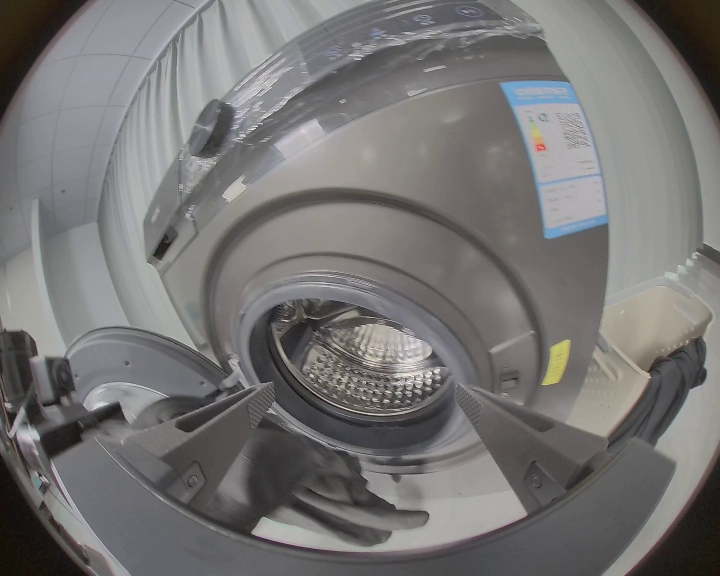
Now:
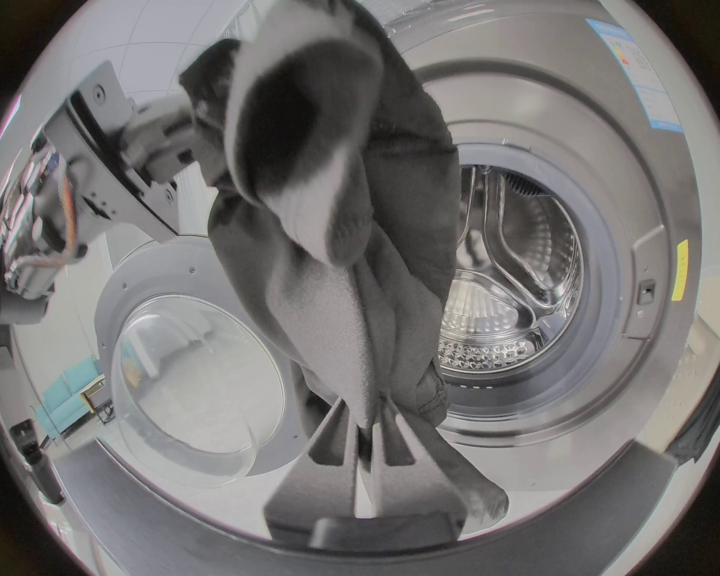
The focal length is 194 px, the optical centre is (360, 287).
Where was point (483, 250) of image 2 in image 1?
hidden
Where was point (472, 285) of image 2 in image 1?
[386, 325]
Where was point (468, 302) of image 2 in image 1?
[384, 340]
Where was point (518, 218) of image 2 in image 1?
hidden
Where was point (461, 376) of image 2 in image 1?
[372, 418]
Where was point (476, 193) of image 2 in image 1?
hidden
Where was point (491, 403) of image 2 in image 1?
[393, 443]
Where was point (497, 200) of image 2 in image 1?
hidden
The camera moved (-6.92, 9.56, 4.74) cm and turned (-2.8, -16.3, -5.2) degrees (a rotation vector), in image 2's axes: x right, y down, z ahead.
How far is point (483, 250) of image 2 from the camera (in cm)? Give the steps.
Match in image 1: hidden, so can't triangulate
Estimated depth ≈ 38.5 cm
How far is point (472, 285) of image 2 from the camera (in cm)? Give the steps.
Match in image 1: (386, 325)
Lens distortion: too large to triangulate
Estimated depth ≈ 43.4 cm
